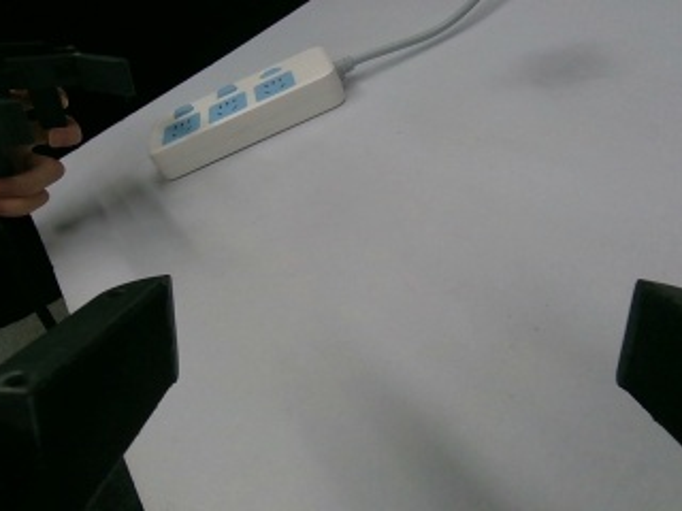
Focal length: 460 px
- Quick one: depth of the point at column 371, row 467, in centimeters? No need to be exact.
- About 17cm.
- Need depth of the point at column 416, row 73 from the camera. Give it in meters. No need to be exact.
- About 0.35m.
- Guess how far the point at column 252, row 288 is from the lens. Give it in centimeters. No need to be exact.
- About 26cm.
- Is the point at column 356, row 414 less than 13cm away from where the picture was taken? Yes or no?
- No.
